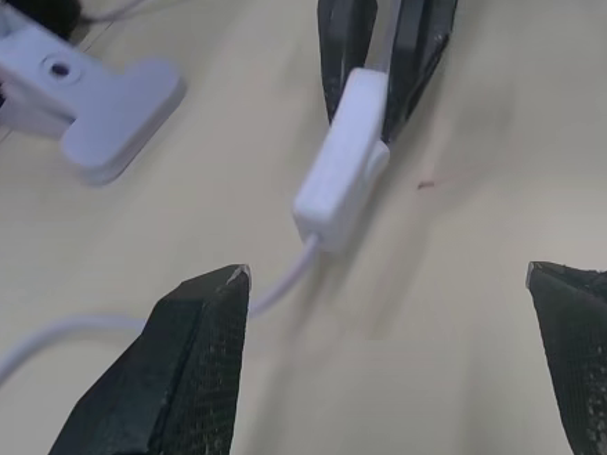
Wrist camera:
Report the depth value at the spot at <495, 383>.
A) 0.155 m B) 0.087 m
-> A
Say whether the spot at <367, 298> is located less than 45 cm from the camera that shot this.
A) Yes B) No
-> A
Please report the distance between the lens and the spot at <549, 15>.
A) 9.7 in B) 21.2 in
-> A
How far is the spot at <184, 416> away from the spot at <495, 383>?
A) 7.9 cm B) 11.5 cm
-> B
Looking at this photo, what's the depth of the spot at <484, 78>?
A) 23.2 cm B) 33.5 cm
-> A
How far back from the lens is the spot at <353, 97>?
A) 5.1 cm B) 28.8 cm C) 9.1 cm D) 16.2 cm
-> D
